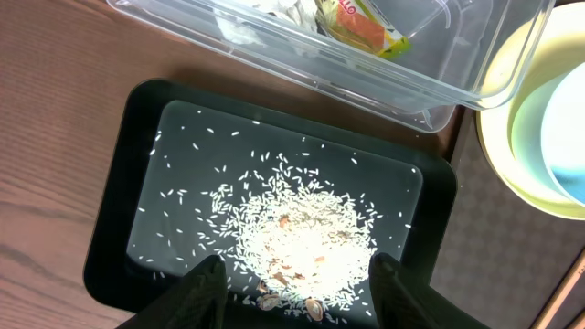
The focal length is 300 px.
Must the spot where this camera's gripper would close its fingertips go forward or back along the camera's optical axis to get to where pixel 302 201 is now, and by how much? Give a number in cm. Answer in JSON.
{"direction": "forward", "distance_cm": 17.5}

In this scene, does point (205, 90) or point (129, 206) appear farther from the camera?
point (129, 206)

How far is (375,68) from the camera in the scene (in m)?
0.174

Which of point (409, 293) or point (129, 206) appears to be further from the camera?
point (129, 206)

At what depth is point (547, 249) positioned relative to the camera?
0.274 m

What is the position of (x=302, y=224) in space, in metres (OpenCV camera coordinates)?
(0.007, 0.054, 0.271)

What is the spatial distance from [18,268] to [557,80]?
0.494m

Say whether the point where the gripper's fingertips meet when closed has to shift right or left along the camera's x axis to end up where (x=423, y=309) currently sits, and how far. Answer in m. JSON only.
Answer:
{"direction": "right", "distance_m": 0.027}

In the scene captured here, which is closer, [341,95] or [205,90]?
[205,90]

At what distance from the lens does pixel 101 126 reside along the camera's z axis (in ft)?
0.889

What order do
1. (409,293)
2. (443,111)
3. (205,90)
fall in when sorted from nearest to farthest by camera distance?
(409,293) < (205,90) < (443,111)

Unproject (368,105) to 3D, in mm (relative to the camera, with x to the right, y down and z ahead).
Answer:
(67, -54, 268)

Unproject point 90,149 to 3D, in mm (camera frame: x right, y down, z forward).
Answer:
(-188, -14, 272)

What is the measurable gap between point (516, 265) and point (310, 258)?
19.3cm

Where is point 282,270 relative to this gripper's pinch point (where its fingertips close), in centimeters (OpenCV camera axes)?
(-1.0, 6.3, 17.7)

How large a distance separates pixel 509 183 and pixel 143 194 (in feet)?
1.083

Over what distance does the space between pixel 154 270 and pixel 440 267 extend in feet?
0.870

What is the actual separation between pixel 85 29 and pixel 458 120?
0.352m

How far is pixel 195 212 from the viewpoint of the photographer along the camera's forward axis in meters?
0.271

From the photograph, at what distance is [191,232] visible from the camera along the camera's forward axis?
0.272 metres

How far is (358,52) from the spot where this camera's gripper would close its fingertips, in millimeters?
130

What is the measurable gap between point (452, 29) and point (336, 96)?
0.121m

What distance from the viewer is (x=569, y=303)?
275 millimetres

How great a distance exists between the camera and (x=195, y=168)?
0.886 feet

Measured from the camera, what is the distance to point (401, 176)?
0.272 meters

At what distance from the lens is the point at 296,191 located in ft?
0.887

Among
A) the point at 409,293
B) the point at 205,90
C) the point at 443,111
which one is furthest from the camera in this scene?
the point at 443,111
